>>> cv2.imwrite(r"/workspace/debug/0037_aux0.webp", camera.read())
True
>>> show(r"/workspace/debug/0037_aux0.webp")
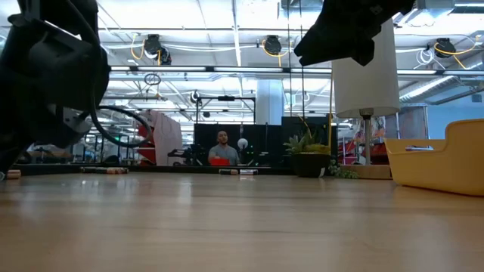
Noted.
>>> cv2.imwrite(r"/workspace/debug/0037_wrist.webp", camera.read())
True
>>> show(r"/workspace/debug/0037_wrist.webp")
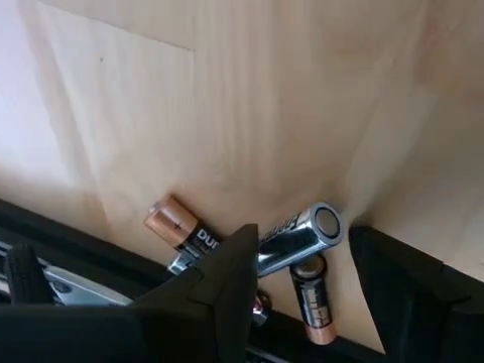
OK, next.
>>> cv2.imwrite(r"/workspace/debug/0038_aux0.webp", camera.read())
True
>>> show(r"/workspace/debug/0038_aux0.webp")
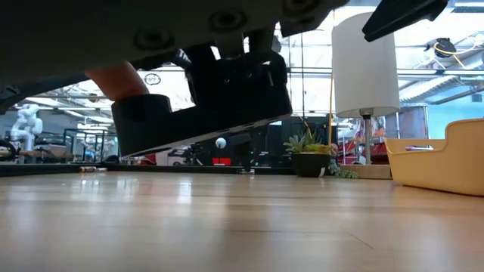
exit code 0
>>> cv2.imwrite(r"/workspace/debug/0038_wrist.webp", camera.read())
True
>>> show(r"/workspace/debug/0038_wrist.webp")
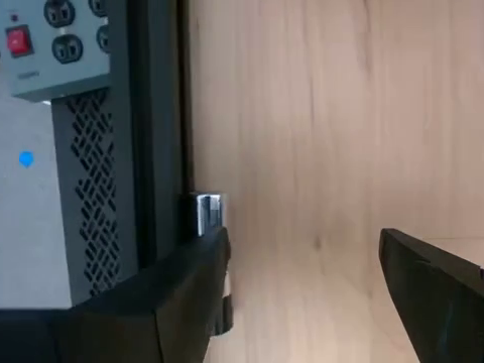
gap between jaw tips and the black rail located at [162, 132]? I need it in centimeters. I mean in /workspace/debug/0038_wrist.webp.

5.9

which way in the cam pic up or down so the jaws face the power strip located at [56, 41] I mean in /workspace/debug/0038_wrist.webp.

up

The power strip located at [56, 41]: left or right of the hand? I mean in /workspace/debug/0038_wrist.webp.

left

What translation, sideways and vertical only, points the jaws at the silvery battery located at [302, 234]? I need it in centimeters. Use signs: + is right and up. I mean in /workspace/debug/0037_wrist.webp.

[-0.3, 0.7]

